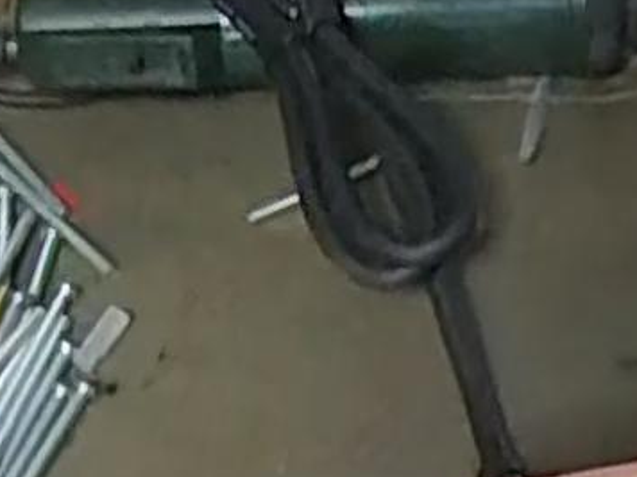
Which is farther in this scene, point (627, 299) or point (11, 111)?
point (11, 111)

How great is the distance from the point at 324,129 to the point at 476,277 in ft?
0.203

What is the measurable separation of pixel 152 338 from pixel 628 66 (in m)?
0.173

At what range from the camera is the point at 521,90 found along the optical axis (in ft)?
1.409

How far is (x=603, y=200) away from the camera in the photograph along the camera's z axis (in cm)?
39.0

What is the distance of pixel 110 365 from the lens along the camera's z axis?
372 millimetres

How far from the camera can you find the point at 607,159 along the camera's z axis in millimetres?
403

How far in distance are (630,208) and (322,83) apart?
0.097 m

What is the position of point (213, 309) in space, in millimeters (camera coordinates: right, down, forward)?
(-29, 20, 385)

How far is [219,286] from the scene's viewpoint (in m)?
0.391

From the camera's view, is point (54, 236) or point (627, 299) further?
point (54, 236)

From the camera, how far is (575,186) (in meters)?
0.396

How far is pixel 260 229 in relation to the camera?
1.301 feet

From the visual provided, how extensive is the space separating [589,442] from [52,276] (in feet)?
0.522

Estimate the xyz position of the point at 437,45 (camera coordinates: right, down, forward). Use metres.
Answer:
(0.037, -0.060, 0.421)

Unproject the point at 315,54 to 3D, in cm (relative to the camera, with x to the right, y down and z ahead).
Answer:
(-0.1, -5.0, 37.0)

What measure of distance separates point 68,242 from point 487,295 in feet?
0.407

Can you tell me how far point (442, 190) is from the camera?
34.8cm

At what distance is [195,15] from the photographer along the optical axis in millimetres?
409
